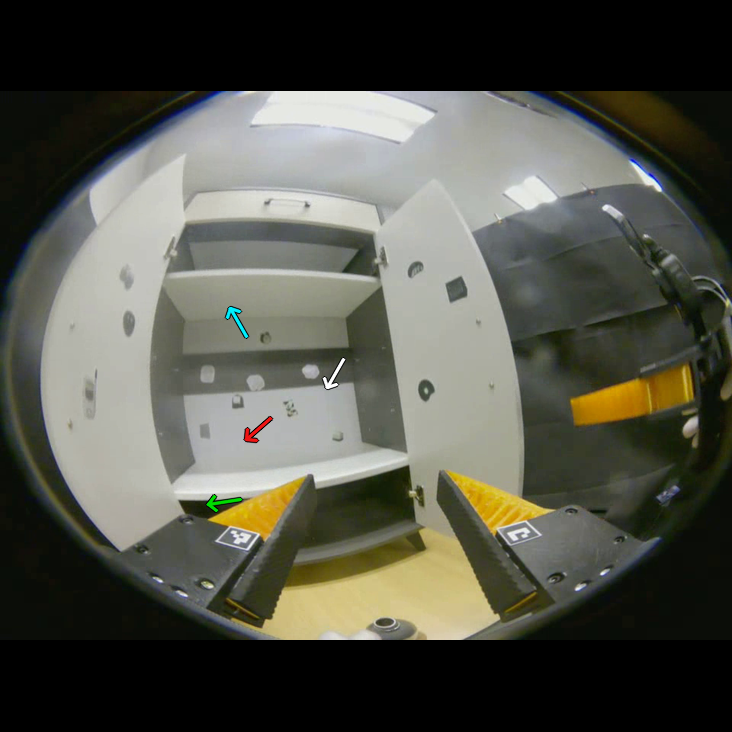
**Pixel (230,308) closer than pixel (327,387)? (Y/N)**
Y.

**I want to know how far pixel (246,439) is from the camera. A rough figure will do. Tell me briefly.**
Pixel (246,439) sits 0.54 m from the camera.

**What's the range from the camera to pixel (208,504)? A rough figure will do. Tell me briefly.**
Measured from the camera, pixel (208,504) is 0.42 m away.

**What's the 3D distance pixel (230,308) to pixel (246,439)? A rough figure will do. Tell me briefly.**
The distance of pixel (230,308) from pixel (246,439) is about 0.37 m.

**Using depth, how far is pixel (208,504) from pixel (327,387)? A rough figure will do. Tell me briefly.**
The Euclidean distance from pixel (208,504) to pixel (327,387) measures 0.51 m.

